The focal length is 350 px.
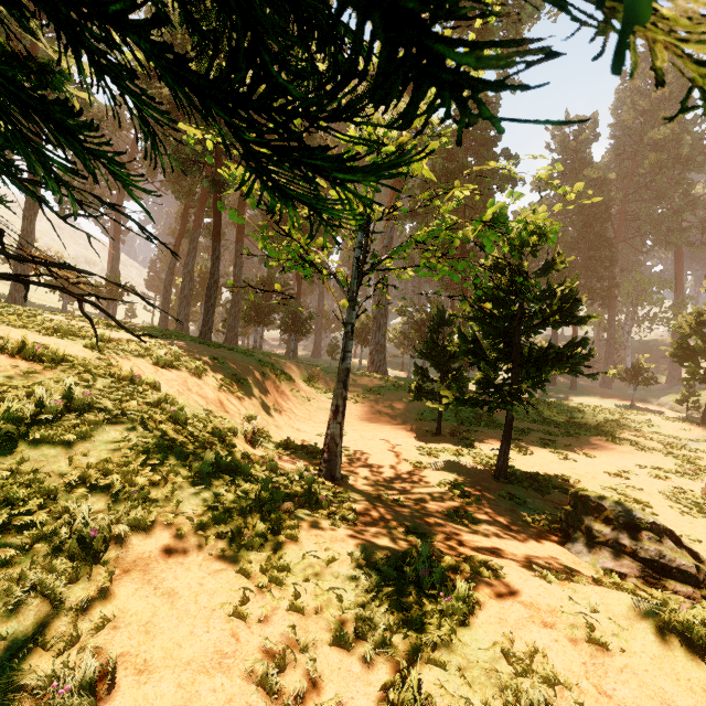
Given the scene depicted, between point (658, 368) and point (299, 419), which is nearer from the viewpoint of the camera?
point (299, 419)

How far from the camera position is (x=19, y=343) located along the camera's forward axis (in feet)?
24.6

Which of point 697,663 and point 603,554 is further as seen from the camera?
point 603,554

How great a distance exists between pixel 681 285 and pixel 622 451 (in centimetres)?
5198

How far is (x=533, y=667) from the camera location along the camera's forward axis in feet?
13.2

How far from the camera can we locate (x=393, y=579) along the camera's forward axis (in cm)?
529

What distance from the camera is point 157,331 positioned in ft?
58.0

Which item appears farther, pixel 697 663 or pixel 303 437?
pixel 303 437

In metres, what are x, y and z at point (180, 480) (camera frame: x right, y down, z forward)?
(-2.97, 2.19, 6.07)

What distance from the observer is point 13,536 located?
14.2 feet

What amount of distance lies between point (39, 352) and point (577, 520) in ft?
40.4

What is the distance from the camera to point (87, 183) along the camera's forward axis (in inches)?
1180

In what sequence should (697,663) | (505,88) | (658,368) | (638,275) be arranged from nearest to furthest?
(505,88) → (697,663) → (638,275) → (658,368)

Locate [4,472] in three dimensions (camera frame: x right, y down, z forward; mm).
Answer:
(-4826, 1660, 4895)

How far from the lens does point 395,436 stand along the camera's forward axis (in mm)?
16312

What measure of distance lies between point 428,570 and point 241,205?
1258 inches

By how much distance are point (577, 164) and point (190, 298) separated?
164 feet

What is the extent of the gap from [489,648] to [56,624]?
194 inches

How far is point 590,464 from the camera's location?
1472cm

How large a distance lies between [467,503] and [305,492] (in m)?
4.48

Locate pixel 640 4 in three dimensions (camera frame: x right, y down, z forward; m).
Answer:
(0.29, -0.35, 0.35)

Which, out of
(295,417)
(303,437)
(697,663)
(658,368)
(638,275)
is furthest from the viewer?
(658,368)

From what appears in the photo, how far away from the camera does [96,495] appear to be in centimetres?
529
